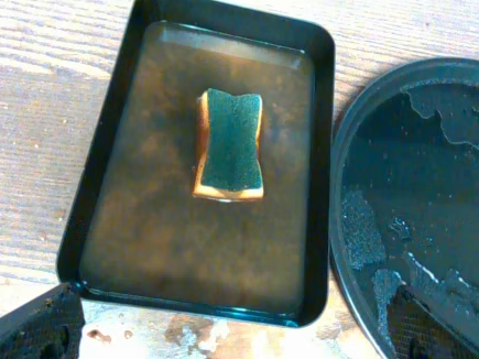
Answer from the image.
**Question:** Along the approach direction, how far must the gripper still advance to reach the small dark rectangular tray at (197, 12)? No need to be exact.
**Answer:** Approx. 12 in.

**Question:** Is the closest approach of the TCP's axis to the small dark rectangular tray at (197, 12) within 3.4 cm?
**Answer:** No.

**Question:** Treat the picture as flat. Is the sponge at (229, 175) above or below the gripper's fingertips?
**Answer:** Above.

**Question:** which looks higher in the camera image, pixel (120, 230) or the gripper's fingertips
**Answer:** Pixel (120, 230).

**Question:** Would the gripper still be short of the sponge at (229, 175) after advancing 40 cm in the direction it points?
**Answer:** No.

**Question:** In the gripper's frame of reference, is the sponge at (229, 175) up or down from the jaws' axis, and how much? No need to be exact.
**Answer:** 2 in down.

